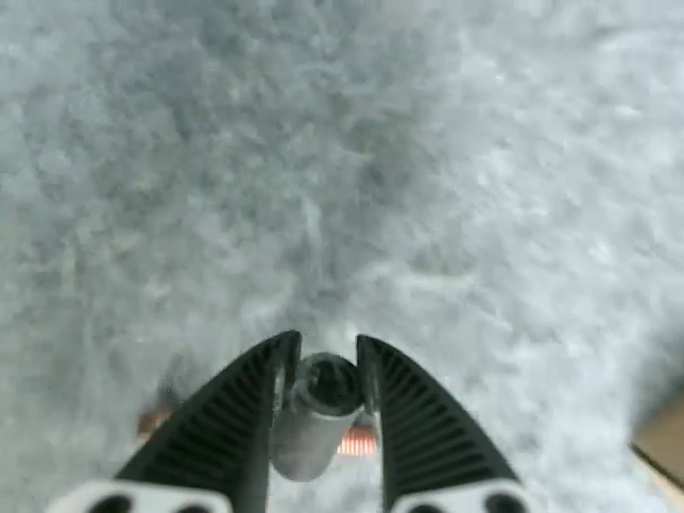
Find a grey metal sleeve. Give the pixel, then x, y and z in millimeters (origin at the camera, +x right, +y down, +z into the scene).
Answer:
(311,426), at (-9, 38, 107)

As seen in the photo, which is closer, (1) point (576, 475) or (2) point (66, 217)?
(2) point (66, 217)

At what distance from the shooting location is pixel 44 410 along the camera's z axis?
0.157 meters

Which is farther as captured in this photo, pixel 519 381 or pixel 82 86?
pixel 519 381

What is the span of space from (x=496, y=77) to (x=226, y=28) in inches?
3.29

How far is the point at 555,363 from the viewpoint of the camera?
6.60 inches

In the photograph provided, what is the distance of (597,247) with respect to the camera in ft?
0.533

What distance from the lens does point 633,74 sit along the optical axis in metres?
0.155

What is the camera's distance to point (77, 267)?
151 mm

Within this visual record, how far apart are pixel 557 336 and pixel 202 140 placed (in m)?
0.133

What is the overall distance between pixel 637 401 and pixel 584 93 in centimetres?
10.9

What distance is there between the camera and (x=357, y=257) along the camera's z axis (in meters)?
0.156

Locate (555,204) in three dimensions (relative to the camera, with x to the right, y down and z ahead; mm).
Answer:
(66, -17, 159)

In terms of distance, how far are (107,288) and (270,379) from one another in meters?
0.080

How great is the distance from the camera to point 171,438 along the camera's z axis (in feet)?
0.268

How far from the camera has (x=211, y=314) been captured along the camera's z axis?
0.156 metres

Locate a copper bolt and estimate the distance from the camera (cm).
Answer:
[361, 440], 15.8 cm

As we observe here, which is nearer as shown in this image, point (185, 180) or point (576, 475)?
point (185, 180)

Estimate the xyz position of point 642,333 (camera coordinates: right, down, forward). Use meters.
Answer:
(0.101, 0.027, 0.169)
